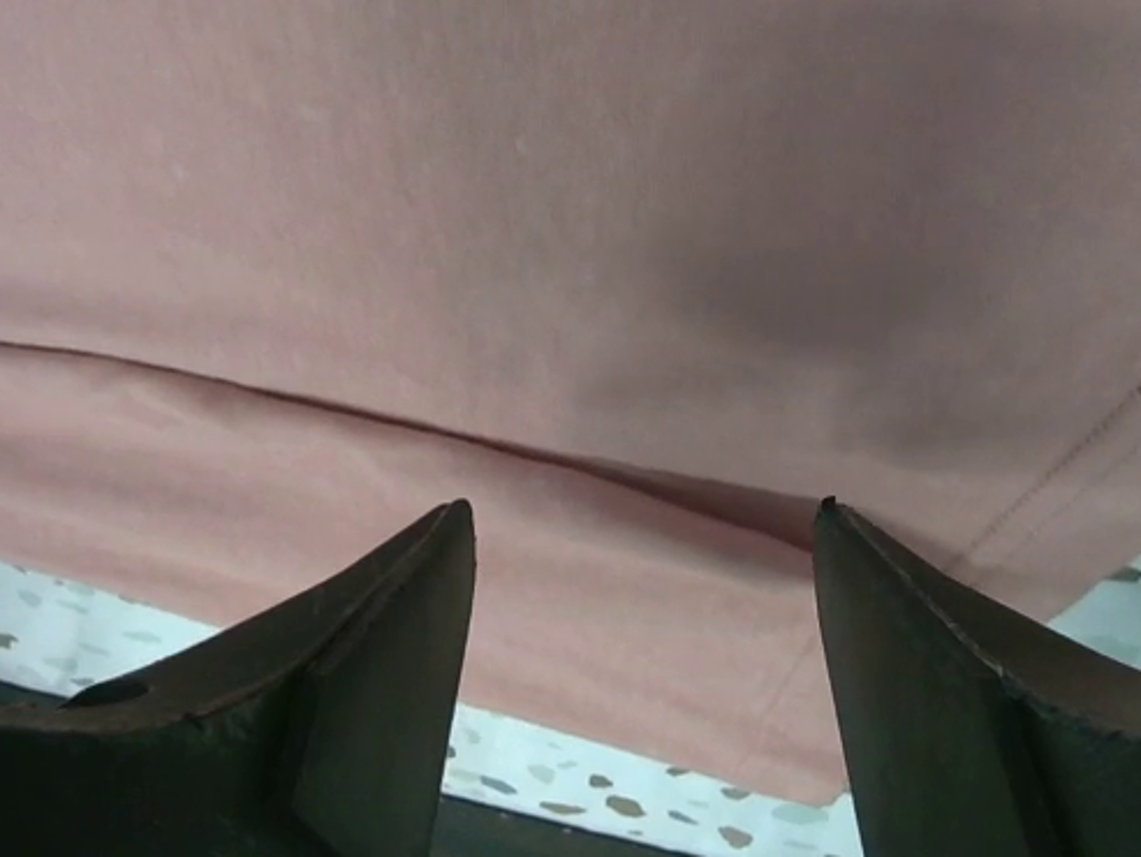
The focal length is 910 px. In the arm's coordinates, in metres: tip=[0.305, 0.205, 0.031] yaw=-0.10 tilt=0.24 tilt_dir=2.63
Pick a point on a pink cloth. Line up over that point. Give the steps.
Pink cloth: at (639, 198)
Where the gripper would land: (671, 420)
Error right in the image ~ -0.005 m
Error up in the image ~ 0.048 m
Image right, in the arm's axes = (cos(yaw), sin(yaw)) = (cos(-0.10), sin(-0.10)) = (0.995, -0.100)
Image up, in the arm's axes = (-sin(yaw), cos(yaw)) = (0.100, 0.995)
Move = error right * image right + error up * image up = -0.005 * (0.995, -0.100) + 0.048 * (0.100, 0.995) = (0.000, 0.048) m
New position = tip + move = (0.305, 0.205) + (0.000, 0.048) = (0.305, 0.253) m
Distance to move = sqrt(0.000**2 + 0.048**2) = 0.048 m
Lined up already (within 0.02 m)? 0.048 >= 0.02, so no
